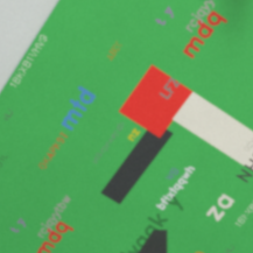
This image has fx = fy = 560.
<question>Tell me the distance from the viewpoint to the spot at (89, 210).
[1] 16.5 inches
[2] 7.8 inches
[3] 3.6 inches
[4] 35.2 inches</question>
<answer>1</answer>
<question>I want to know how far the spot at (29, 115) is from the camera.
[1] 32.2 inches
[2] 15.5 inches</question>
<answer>2</answer>
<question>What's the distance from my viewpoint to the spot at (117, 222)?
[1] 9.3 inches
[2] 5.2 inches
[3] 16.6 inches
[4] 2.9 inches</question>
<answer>3</answer>
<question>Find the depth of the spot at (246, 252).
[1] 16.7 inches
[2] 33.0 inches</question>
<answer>1</answer>
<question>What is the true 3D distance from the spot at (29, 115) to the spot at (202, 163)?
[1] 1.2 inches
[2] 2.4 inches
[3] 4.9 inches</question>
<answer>3</answer>
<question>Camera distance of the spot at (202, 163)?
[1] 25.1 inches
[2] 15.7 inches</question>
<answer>2</answer>
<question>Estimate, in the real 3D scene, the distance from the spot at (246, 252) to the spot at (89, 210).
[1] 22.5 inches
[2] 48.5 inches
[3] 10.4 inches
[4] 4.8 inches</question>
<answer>4</answer>
